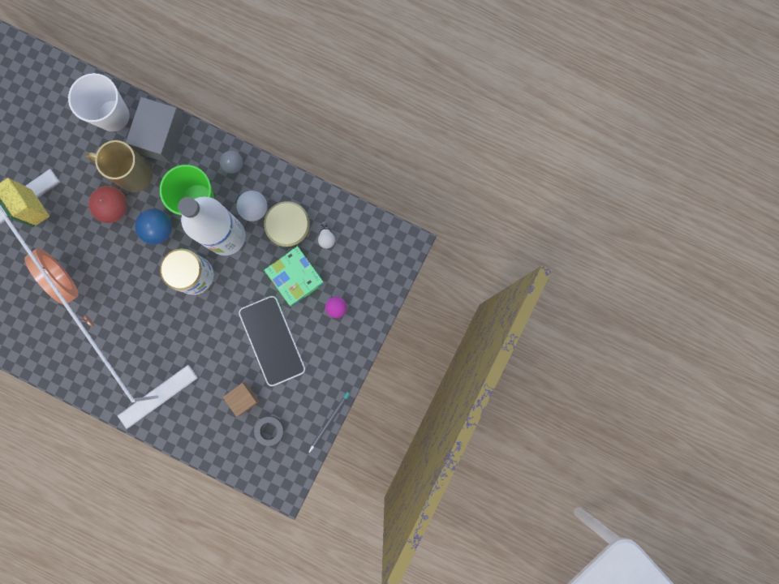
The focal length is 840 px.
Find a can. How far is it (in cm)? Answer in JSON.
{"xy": [287, 225], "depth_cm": 156.6}
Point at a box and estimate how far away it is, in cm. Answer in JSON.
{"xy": [156, 130], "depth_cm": 153.9}
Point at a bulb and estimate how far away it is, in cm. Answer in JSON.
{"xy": [325, 237], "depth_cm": 156.7}
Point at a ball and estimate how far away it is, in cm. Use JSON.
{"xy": [231, 161], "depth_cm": 156.8}
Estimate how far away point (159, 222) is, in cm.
154.0
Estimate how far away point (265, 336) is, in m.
1.57
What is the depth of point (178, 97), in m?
2.49
